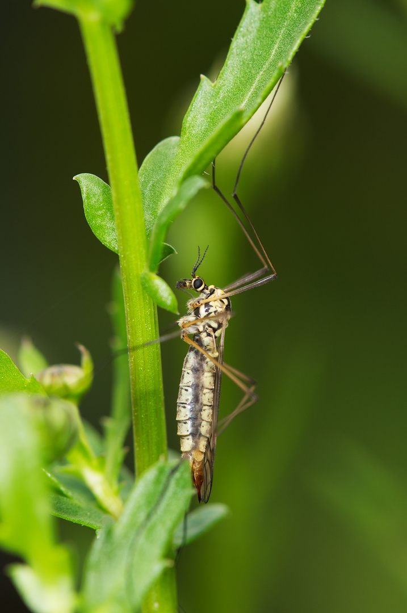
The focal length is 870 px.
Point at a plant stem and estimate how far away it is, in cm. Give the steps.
Position in the image: (129, 240)
Endpoints: (99, 20), (154, 461)
Apparent size = √((154 - 99)² + (461 - 20)²) = 444 px
Actual size ≈ 3.2 cm
Distance = focal length · actual size / apparent size = 870 · 3.2 / 444 = 6.3 cm
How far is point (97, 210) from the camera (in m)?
0.068
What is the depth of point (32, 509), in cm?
5.0
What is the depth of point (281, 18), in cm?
6.9
